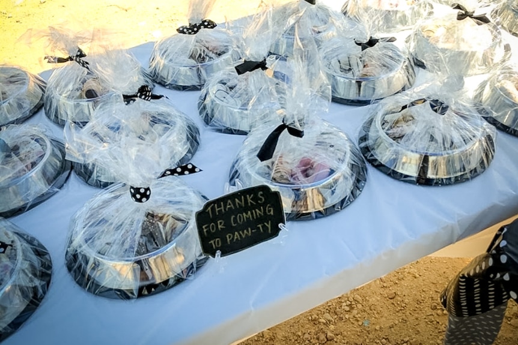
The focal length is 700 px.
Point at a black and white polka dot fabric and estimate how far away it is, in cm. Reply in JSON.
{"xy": [196, 27], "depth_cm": 138.1}
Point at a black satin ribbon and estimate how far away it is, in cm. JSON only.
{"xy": [274, 140], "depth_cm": 108.9}
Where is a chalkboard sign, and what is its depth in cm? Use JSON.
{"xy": [240, 220], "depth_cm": 103.0}
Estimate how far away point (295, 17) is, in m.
1.437
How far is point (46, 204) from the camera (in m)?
1.152
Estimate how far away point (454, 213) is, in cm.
109.9
